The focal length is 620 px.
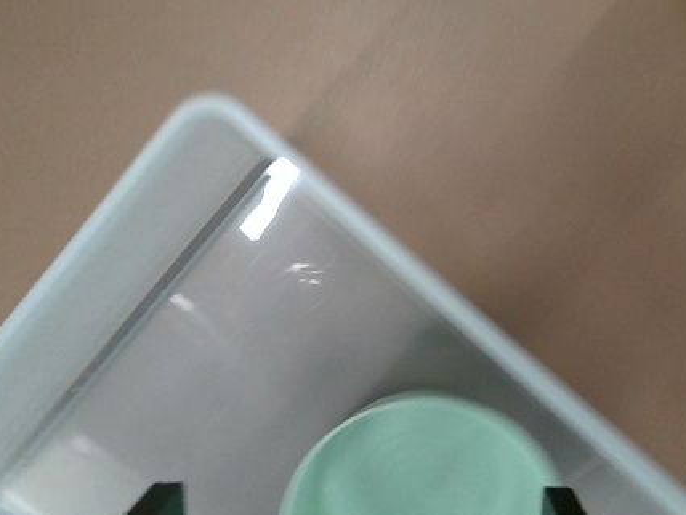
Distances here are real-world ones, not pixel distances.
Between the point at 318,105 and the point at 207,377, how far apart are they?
141mm

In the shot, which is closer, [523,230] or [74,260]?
[74,260]

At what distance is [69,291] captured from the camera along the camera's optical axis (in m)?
0.220

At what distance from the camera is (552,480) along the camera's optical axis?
30.2cm

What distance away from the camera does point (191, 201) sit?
0.838 feet

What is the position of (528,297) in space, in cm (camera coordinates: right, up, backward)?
(9.0, -1.9, -29.3)

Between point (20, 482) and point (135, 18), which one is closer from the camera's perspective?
point (135, 18)

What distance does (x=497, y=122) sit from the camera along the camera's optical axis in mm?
286

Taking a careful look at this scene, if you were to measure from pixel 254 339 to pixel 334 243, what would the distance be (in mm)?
61

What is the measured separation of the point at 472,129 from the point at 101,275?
6.71 inches

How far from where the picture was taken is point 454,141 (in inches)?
11.37

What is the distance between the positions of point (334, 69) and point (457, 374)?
156 mm

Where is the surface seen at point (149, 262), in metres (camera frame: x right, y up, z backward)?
(-0.081, -0.002, -0.271)

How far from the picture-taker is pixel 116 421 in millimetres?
314

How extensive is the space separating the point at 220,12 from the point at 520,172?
0.157 metres

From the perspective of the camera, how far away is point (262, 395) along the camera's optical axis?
0.308m

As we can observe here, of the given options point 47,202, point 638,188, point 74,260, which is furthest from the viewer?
point 47,202

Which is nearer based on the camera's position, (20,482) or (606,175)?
(606,175)

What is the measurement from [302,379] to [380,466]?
0.059 m

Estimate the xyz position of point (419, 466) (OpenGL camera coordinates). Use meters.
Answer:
(0.038, -0.104, -0.305)

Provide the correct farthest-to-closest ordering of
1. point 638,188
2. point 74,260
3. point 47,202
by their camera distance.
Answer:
point 47,202, point 638,188, point 74,260

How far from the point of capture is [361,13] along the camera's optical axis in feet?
0.939

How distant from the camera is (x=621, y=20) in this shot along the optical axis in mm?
277
